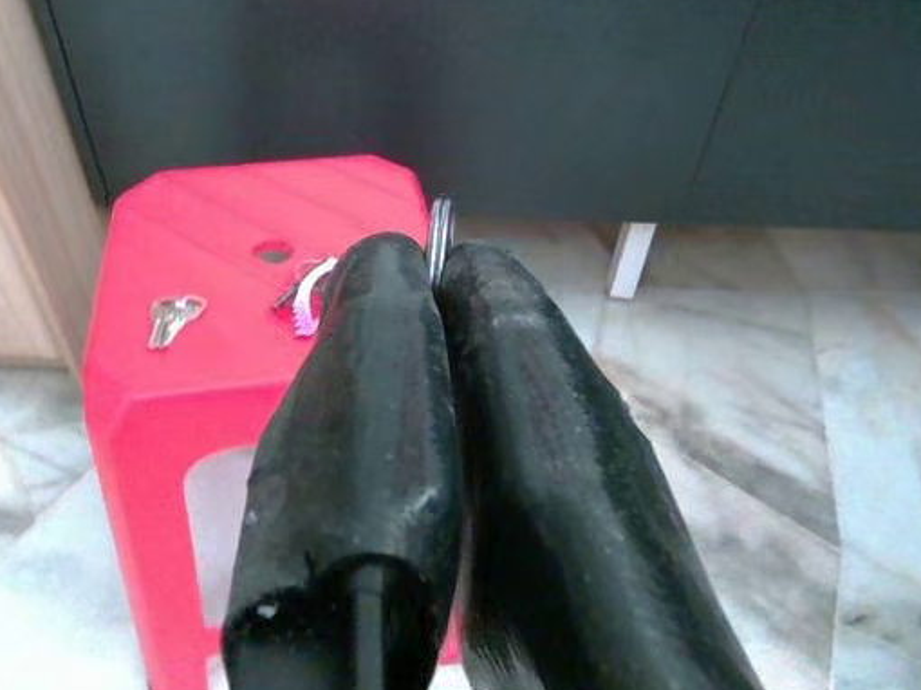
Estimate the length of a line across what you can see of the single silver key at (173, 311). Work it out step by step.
True size: about 4.2 cm
Endpoints: (149, 335), (190, 295)
Size in the image = sqrt((190 - 149)^2 + (335 - 295)^2) = 57 px
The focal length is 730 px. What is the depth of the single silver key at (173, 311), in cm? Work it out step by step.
Depth = focal length * true size / size in the image = 730 * 4.2 / 57 = 53.8 cm
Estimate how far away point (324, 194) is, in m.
0.648
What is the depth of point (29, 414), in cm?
102.8
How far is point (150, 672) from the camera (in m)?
0.718
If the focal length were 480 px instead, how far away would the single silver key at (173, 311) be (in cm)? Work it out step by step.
Depth = focal length * true size / size in the image = 480 * 4.2 / 57 = 35.4 cm
